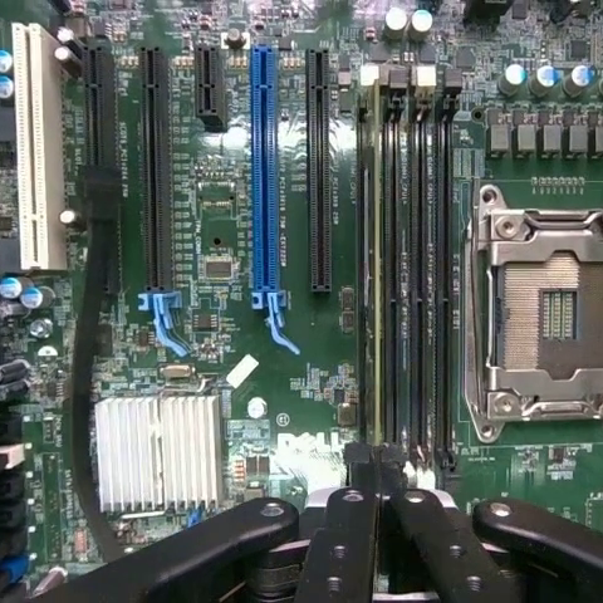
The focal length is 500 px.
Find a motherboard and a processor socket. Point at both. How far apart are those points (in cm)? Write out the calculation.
Motherboard: pixel (289, 231), depth ≈ 19.3 cm
Processor socket: pixel (557, 279), depth ≈ 19.7 cm
Gap across the image ≈ 10.8 cm
Depth gap = 19.7 - 19.3 = 0.4 cm
Total distance = √(gap across the image² + depth gap²) = √(10.8² + 0.4²) = 10.8 cm
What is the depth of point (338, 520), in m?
0.10
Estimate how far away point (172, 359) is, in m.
0.19
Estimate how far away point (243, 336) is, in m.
0.19
